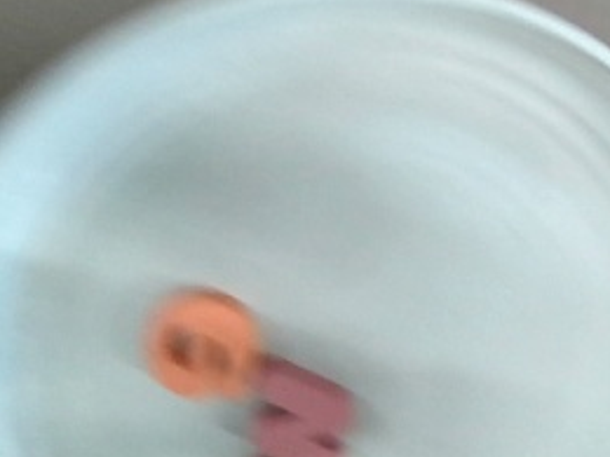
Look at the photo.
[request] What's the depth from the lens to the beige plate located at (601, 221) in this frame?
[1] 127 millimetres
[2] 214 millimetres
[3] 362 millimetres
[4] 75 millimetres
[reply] 2
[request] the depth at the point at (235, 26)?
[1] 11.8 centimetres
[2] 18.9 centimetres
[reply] 2
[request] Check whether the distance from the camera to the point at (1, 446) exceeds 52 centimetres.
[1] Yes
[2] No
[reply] 2
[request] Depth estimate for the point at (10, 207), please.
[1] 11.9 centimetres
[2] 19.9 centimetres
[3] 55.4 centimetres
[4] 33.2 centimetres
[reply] 2
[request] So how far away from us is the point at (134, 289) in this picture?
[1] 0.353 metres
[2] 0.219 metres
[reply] 2
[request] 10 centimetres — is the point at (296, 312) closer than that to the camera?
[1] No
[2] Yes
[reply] 1
